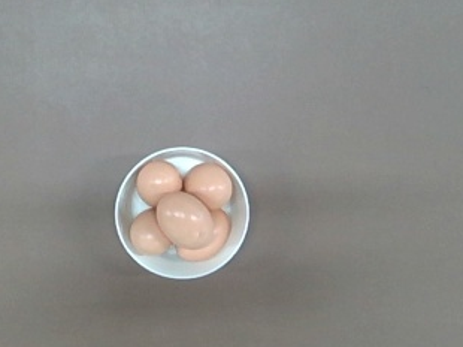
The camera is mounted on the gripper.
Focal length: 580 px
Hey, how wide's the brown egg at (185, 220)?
approximately 1.8 in
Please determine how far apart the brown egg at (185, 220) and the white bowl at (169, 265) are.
approximately 2.4 in
